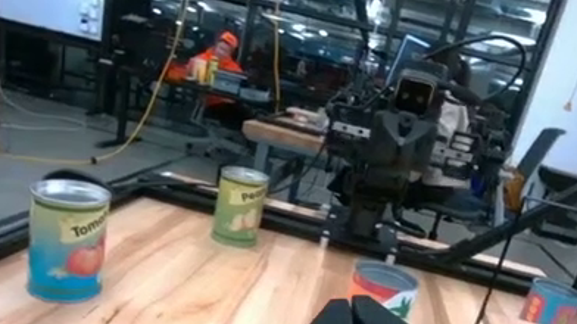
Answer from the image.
What is the true length of the blue-topped can at (69, 201), not its size in pixels? In millimeters, please. -> I'd guess 116 mm.
What's the camera depth reading for the blue-topped can at (69, 201)? In millimeters, please. -> It's 431 mm away.
